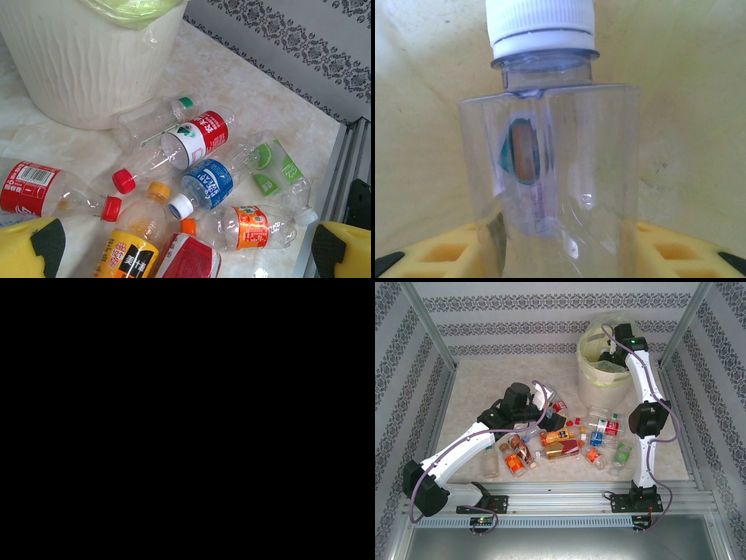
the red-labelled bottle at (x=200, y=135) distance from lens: 37.4cm
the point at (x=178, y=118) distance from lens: 41.5cm
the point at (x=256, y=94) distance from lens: 56.3cm
